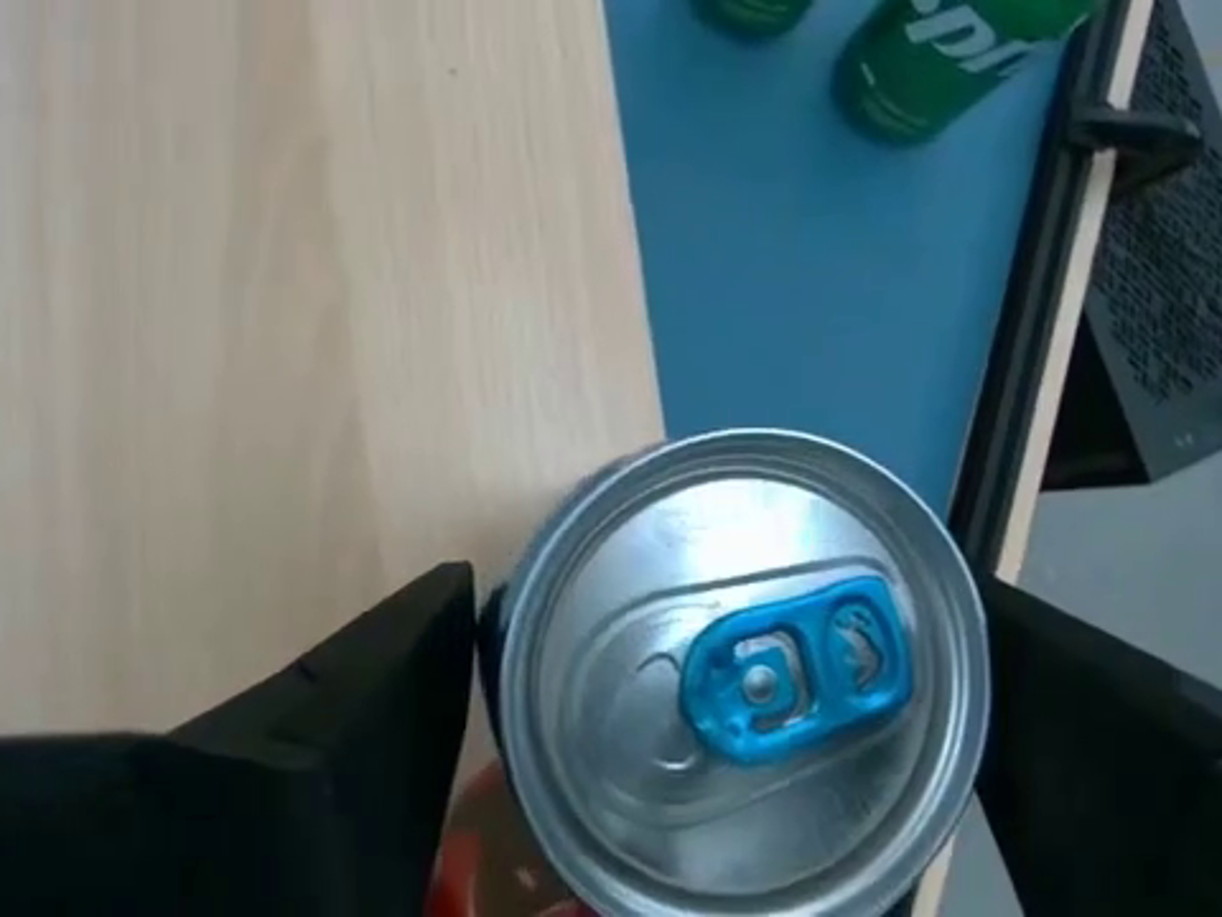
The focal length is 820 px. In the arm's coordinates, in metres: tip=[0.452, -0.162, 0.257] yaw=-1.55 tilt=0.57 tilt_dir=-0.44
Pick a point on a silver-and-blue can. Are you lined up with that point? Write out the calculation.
Silver-and-blue can: at (742, 676)
Spot straight below the gripper: (713, 603)
Offset right in the image ≈ -0.004 m
Offset up in the image ≈ -0.008 m
Image right, in the arm's axes = (cos(yaw), sin(yaw)) = (cos(-1.55), sin(-1.55)) = (0.021, -1.000)
Image up, in the arm's axes = (-sin(yaw), cos(yaw)) = (1.000, 0.021)
Move = offset right · image right + offset up · image up = -0.004 · (0.021, -1.000) + (-0.008) · (1.000, 0.021) = (-0.008, 0.004) m
New position = tip + move = (0.452, -0.162) + (-0.008, 0.004) = (0.444, -0.158) m
Length of the move = √((-0.008)² + 0.004²) = 0.009 m
Lined up (within 0.02 m)? 0.009 < 0.02, so yes
